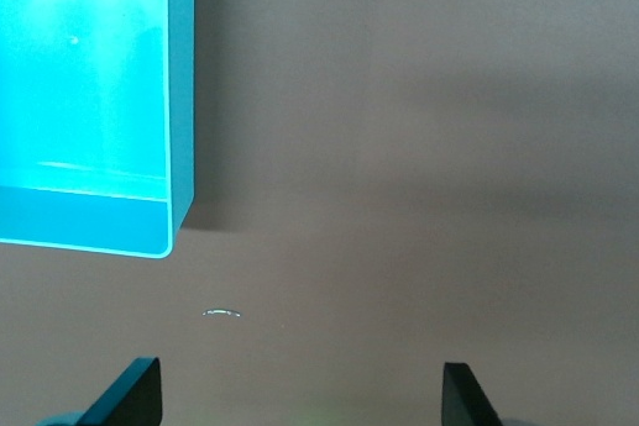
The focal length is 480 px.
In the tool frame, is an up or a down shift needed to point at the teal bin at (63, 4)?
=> up
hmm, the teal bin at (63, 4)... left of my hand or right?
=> left
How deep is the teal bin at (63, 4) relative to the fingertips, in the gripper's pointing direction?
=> 28.1 cm
